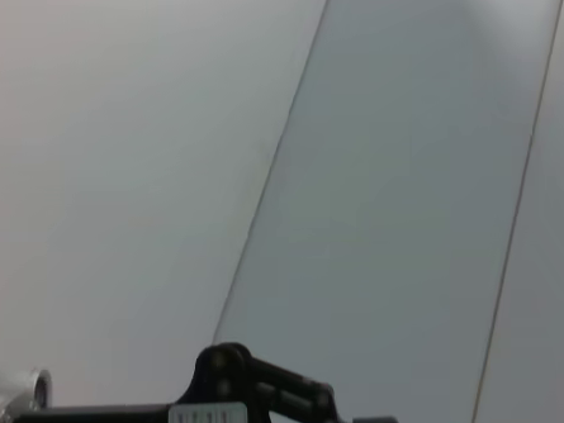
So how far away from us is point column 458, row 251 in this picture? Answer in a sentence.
I'd estimate 66.0 centimeters.
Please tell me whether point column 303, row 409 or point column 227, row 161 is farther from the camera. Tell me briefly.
Point column 227, row 161, by depth.
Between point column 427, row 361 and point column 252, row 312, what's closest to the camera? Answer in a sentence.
It's point column 427, row 361.
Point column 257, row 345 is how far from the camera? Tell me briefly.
Somewhere near 82.9 centimeters.
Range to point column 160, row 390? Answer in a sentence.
That's 85.7 centimeters.
